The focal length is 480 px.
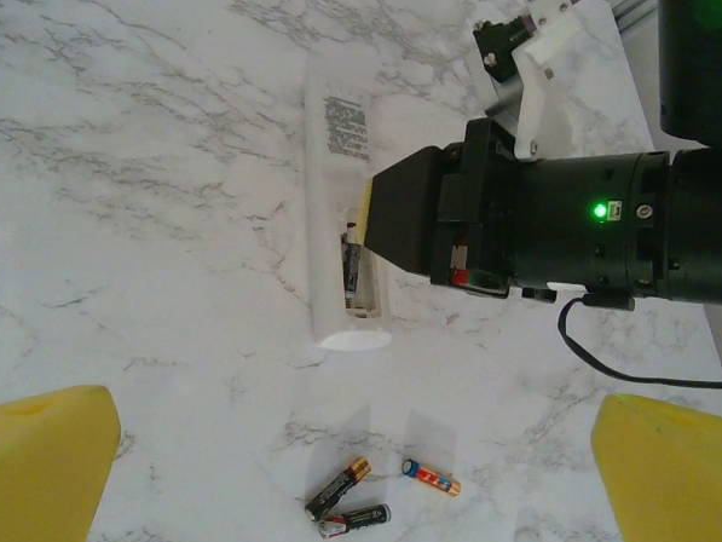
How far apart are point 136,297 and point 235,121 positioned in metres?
0.123

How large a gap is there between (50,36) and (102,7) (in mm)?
36

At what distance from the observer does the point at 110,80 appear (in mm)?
253

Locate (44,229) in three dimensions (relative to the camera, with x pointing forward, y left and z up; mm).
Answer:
(219, 150, 20)

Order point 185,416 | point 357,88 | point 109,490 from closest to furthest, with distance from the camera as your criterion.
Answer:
point 109,490 → point 185,416 → point 357,88

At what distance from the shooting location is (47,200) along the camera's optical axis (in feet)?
0.732

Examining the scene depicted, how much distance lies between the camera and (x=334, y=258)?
0.927 feet

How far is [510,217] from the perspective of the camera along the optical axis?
19.6 centimetres

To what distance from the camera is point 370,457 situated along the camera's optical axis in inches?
11.20

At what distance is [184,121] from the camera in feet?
0.889

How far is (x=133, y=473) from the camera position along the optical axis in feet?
0.709

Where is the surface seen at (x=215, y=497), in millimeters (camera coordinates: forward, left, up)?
(233, 72, -113)

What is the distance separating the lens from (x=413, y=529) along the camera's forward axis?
0.289 meters

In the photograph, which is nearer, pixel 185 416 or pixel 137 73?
pixel 185 416

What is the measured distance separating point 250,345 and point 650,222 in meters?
0.196

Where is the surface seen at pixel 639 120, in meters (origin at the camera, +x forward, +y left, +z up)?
(0.609, -0.358, 0.194)

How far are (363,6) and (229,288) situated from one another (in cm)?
26.1

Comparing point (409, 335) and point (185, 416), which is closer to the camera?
point (185, 416)

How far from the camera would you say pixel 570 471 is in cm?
37.8

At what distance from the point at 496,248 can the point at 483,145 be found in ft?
0.136

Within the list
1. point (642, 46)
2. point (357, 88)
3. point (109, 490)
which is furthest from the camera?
point (642, 46)

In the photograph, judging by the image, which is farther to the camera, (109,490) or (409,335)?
(409,335)

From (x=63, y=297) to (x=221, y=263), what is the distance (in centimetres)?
7.9
